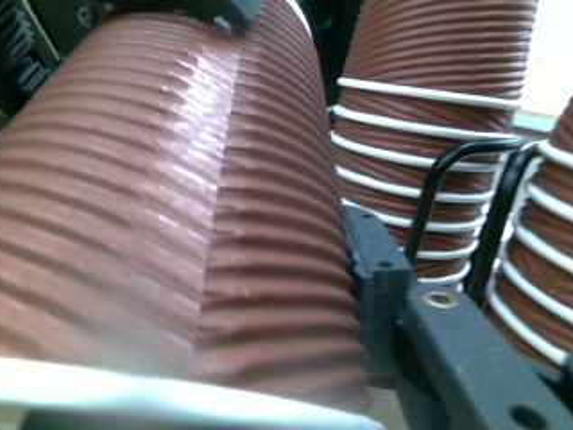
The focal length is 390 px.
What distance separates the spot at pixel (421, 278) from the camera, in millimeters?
~185 mm
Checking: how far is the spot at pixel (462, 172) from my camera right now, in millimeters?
~170 mm
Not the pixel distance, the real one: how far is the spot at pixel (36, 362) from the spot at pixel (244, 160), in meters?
~0.04 m
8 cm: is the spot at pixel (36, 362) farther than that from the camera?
No
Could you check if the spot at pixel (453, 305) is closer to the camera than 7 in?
Yes
